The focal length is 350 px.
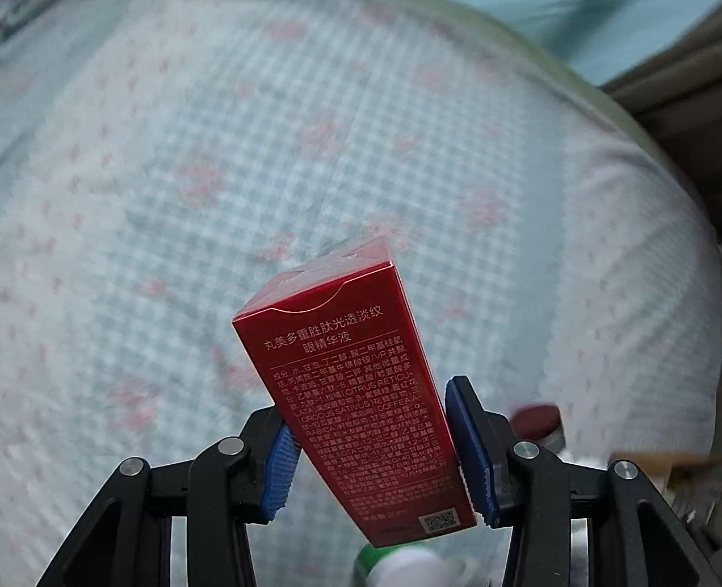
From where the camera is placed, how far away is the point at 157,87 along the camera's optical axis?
0.830 ft

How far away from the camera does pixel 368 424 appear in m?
0.085

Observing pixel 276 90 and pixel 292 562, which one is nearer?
pixel 292 562

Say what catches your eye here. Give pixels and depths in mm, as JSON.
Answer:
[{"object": "green-labelled white tub", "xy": [403, 571], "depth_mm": 206}, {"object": "red carton", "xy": [358, 401], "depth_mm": 83}, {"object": "small jar", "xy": [466, 583], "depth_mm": 230}, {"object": "checked floral bedcover", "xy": [210, 145], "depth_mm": 258}]

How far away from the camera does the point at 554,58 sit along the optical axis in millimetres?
407

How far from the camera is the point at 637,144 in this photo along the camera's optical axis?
423 mm

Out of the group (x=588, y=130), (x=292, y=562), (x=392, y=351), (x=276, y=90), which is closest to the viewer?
(x=392, y=351)

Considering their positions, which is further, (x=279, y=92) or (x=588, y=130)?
(x=588, y=130)

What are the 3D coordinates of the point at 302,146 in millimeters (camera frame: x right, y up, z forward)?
(-51, 126, 279)

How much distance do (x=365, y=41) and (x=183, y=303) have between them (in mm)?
333

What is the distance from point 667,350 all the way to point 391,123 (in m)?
0.499

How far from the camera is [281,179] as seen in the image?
10.60 inches

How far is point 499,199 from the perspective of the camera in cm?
32.3

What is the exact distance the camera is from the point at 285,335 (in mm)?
79

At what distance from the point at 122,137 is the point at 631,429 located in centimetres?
65.0

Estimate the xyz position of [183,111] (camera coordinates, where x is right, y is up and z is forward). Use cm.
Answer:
(-16.3, 16.5, 25.6)

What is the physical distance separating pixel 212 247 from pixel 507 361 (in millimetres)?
267

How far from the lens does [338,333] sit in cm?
7.9
